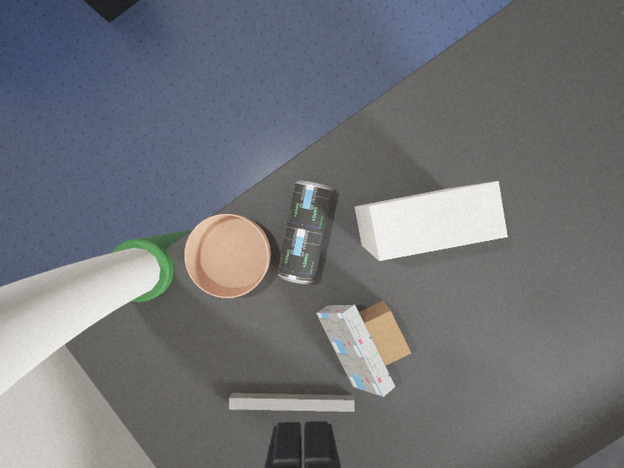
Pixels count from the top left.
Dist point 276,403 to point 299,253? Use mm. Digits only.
228
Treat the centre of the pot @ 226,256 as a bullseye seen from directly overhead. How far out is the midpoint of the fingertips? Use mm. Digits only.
120
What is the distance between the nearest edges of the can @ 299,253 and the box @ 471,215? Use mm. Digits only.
35
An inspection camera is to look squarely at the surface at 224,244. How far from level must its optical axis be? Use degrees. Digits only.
90
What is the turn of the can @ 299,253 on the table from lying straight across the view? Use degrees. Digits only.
79
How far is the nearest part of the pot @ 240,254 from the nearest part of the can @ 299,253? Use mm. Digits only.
13
